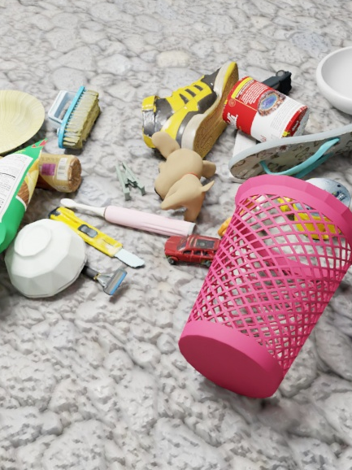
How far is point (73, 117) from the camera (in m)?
1.263
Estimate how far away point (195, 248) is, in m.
1.046
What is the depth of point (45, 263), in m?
1.016
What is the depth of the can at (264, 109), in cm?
122.2
